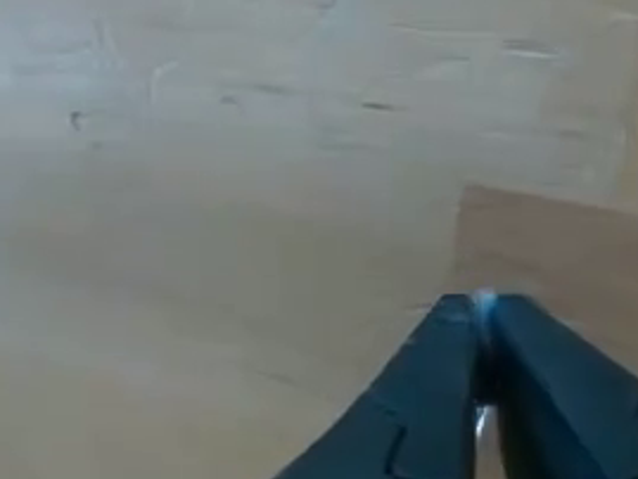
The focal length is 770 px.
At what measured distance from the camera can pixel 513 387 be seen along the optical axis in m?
0.09

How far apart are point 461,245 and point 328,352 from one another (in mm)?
27

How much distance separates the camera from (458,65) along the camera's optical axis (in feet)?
0.33

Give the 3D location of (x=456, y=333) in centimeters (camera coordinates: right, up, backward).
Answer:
(1.6, -1.1, -8.9)

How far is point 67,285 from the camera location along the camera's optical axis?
13.0 cm

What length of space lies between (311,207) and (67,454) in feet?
0.21

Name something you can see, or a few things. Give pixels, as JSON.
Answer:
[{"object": "slim brush", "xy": [477, 404]}]

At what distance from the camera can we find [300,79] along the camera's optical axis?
0.352 feet

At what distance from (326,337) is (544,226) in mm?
37

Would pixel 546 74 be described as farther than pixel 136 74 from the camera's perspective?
No

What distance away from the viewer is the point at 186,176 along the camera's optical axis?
0.386ft

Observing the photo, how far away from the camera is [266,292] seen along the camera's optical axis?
0.12 metres

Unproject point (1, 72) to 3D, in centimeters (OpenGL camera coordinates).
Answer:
(-4.8, 2.6, -12.4)

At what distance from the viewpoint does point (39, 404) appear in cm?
13.9

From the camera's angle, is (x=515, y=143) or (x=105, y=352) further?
(x=105, y=352)

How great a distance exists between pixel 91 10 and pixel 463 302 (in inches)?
2.69

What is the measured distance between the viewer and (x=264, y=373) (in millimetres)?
122

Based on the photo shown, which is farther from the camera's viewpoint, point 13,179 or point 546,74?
point 13,179
